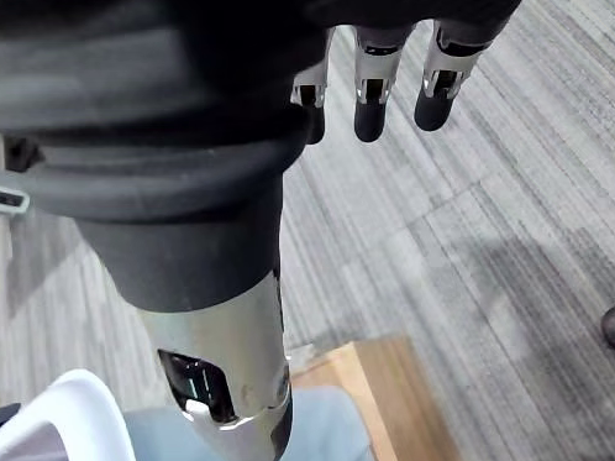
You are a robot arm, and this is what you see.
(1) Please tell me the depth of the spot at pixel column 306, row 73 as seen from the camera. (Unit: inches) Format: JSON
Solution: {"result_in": 5.5}
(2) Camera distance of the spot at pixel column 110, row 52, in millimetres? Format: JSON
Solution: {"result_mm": 44}
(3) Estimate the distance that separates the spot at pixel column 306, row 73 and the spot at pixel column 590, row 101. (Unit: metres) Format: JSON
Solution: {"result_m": 0.572}
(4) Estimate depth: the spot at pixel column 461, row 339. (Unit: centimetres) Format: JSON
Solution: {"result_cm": 56.6}
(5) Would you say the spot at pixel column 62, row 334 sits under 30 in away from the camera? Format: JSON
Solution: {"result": false}
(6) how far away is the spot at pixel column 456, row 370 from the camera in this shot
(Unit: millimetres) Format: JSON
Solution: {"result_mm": 564}
